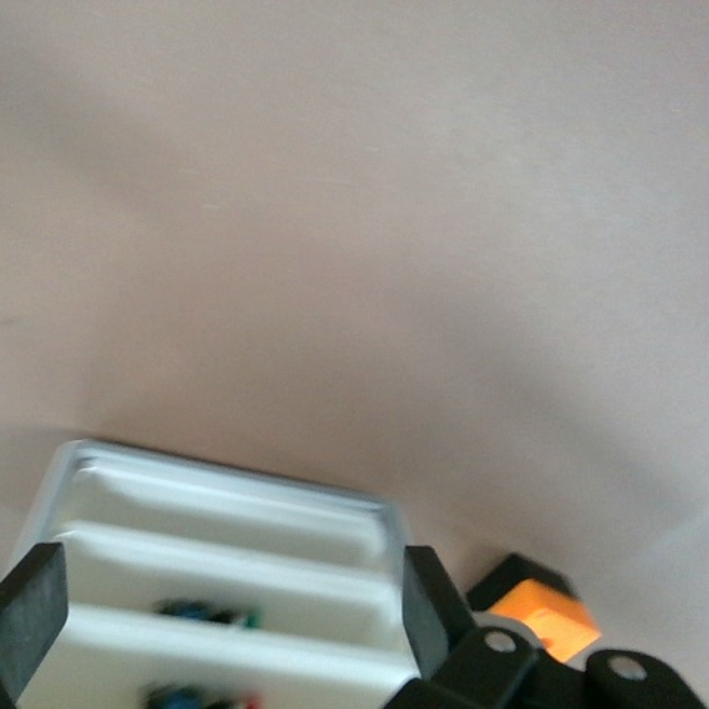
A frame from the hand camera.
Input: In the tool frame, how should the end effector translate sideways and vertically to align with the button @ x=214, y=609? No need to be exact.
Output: left: 33 mm; down: 150 mm
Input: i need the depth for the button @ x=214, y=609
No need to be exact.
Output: 435 mm
